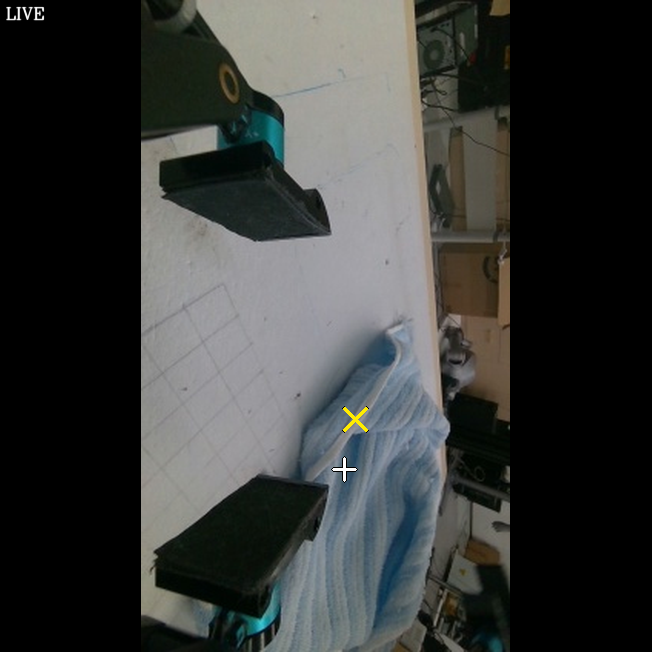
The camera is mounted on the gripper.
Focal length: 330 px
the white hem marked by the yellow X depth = 25.1 centimeters.
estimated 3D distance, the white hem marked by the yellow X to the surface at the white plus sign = 5.8 centimeters.
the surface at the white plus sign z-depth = 27.9 centimeters.
